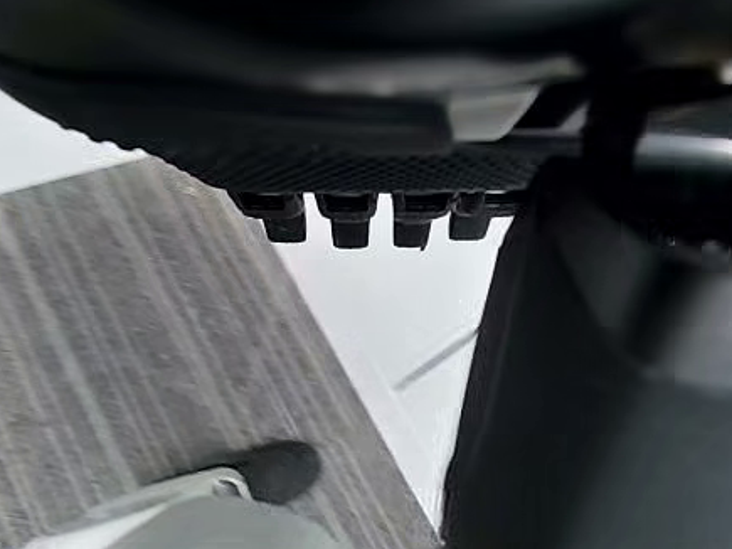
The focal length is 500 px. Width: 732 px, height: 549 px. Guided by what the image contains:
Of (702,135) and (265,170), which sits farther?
(265,170)

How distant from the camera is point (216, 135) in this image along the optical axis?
0.062 metres

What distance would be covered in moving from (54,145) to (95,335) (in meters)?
0.224

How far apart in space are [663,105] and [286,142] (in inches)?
1.62

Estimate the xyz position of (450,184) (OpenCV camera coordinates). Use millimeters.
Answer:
(13, -13, 76)

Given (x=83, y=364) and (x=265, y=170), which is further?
(x=83, y=364)

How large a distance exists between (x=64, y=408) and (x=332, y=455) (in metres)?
0.304

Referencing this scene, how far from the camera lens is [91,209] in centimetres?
64.9

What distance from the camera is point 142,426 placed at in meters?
0.565

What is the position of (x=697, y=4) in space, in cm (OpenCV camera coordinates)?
(3.0, -2.4, 4.7)

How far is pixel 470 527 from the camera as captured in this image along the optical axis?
0.191 feet

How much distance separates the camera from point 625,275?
42mm

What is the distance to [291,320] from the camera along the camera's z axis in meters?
0.668

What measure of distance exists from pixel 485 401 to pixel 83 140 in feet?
2.252

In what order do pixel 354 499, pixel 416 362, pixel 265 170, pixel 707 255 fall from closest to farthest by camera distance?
1. pixel 707 255
2. pixel 265 170
3. pixel 416 362
4. pixel 354 499

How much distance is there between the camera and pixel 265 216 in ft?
0.397

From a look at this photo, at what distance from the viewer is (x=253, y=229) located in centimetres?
70.4

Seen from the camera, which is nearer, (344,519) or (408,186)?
(408,186)

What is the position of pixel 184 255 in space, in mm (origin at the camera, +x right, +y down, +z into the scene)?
(-231, -25, 661)

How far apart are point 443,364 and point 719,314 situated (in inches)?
16.59

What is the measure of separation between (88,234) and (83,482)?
0.291 m

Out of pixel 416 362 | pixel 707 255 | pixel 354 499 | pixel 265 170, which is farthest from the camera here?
pixel 354 499

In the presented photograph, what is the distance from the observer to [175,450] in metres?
0.566
